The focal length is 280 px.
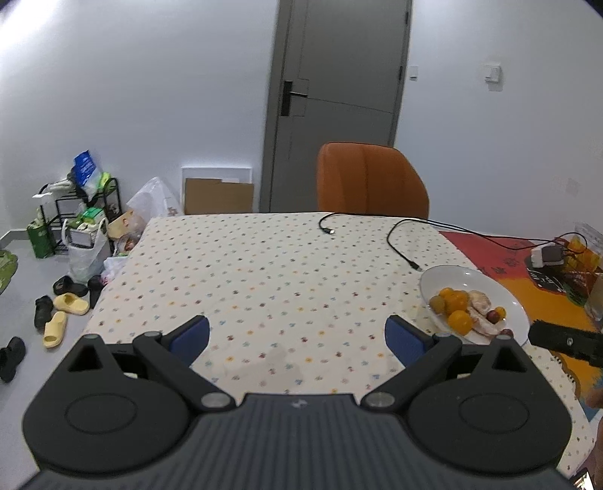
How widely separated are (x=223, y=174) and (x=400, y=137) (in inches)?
47.42

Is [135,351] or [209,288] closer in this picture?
[135,351]

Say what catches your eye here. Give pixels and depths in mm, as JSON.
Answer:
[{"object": "orange chair", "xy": [371, 181], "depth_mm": 863}, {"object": "dotted tablecloth", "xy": [264, 271], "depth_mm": 449}, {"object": "grey door", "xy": [339, 75], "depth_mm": 1515}]

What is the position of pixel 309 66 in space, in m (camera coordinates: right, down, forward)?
(0.070, -1.142, 1.459)

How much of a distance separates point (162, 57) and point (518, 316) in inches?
77.39

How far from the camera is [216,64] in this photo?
135.8cm

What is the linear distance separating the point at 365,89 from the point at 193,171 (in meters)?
1.240

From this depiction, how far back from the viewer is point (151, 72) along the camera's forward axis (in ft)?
4.200

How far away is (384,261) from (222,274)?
0.965ft

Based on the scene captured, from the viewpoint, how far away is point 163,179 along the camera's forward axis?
1653 mm

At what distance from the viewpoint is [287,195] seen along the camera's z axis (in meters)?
1.870

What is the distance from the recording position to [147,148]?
1.527 metres

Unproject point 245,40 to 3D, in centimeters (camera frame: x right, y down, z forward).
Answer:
(-31.9, -126.9, 130.9)

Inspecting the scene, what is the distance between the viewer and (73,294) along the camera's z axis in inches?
47.44

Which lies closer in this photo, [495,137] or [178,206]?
[495,137]

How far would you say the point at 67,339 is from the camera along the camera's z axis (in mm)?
1008

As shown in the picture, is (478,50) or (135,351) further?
(478,50)

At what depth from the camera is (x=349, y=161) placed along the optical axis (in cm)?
79.0
